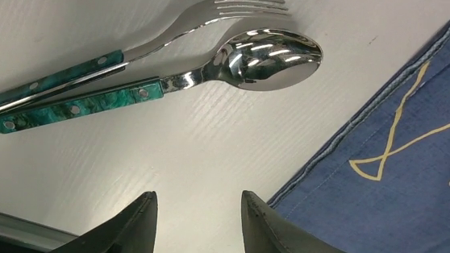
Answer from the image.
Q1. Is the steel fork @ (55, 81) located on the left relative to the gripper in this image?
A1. Yes.

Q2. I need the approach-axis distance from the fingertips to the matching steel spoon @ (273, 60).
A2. About 8.2 centimetres.

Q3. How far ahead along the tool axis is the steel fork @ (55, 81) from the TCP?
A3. About 7.3 centimetres.

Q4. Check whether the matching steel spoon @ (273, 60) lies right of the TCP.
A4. Yes.

